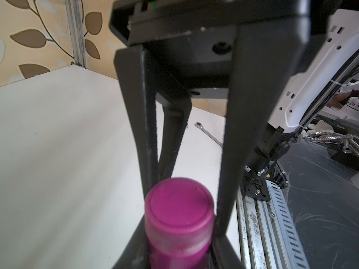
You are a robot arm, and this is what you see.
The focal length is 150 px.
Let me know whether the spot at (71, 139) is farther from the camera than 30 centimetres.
yes
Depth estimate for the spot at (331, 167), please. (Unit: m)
0.535 metres
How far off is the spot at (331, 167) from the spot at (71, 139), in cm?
82.5 centimetres
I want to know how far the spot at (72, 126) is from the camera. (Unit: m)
0.387 metres
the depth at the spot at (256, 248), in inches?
11.0 inches
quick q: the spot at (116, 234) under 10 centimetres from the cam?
no
